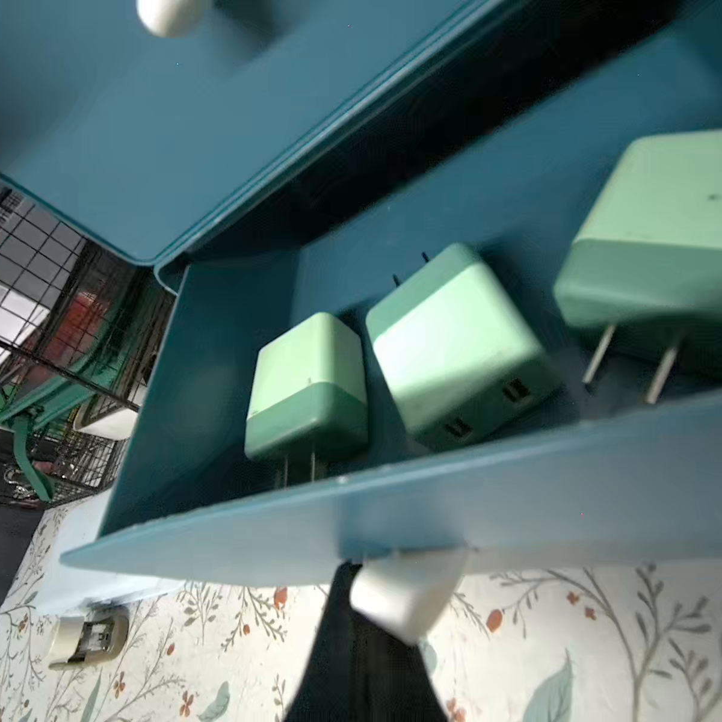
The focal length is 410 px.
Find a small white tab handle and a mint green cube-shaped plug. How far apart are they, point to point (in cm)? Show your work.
Small white tab handle: pixel (405, 585), depth ≈ 7.4 cm
Mint green cube-shaped plug: pixel (461, 357), depth ≈ 10.4 cm
Gap across the image ≈ 4.2 cm
Depth gap = 10.4 − 7.4 = 3.0 cm
Straight-line distance = √(gap across the image² + depth gap²) = √(4.2² + 3.0²) = 5.2 cm
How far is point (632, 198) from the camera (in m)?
0.09
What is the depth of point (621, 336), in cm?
9.2
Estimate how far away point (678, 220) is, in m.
0.09
